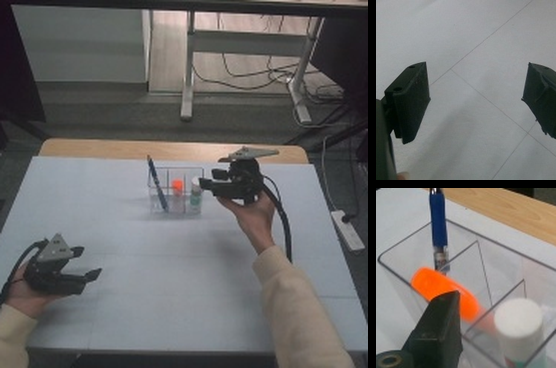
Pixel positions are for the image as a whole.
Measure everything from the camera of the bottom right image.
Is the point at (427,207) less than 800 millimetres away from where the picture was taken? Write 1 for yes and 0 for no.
1

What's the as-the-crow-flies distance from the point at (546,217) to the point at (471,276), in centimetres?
~23.4 centimetres

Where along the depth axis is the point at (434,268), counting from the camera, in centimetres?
~22.4 centimetres

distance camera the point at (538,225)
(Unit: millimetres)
~387 millimetres

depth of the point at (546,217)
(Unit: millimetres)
~397 millimetres

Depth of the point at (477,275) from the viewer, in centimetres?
~21.3 centimetres

